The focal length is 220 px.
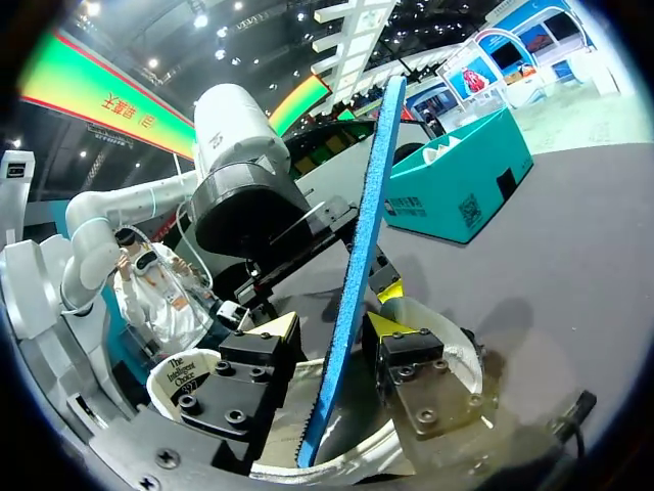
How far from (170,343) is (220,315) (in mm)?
666

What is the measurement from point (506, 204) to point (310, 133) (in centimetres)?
257.0

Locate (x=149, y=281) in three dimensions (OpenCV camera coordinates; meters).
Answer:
(-1.022, 0.258, 0.876)

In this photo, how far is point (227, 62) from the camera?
3.950m

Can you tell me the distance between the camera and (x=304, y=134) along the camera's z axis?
2.466 metres

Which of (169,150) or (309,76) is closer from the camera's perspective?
(169,150)

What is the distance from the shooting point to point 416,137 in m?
2.631

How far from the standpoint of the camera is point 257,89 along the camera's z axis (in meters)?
5.306

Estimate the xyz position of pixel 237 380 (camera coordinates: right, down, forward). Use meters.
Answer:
(-0.034, 0.052, 0.060)

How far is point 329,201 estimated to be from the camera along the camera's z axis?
15.9 cm

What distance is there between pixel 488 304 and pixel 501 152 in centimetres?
28.7

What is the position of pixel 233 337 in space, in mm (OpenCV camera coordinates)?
(-44, 46, 83)

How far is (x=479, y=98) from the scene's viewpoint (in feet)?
14.637

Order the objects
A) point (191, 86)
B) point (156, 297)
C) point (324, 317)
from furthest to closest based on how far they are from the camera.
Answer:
1. point (191, 86)
2. point (156, 297)
3. point (324, 317)

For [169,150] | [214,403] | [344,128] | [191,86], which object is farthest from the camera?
[169,150]

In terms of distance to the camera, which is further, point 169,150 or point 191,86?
point 169,150

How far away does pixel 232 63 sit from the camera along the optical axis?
4074 millimetres

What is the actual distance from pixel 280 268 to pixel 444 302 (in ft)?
0.650

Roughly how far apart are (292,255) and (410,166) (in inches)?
23.56

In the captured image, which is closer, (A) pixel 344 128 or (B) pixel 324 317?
(B) pixel 324 317

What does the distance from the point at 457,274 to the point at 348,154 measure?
8.223ft

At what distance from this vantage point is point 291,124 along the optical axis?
5.967 metres

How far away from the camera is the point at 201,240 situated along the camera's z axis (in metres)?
0.127
